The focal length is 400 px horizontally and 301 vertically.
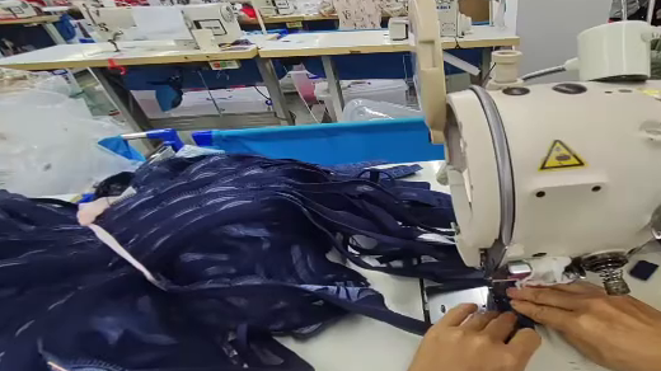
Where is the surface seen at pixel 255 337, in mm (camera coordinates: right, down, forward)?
(-57, 166, 358)

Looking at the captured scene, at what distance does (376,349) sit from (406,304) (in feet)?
0.173

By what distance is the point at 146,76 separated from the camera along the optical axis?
2.185 meters

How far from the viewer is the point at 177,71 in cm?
218.9

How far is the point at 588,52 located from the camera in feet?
0.686

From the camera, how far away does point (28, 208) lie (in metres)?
0.435

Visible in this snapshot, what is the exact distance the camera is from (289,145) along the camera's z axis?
85.7 centimetres

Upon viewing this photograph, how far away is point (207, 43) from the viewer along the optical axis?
1980 mm

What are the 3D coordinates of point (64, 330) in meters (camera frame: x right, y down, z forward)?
(-0.153, 0.116, 0.295)

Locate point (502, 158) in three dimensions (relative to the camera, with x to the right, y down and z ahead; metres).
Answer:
(0.075, -0.017, 0.166)

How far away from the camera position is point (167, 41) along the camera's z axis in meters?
2.246

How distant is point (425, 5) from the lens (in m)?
0.209

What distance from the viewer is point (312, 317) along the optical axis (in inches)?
13.32
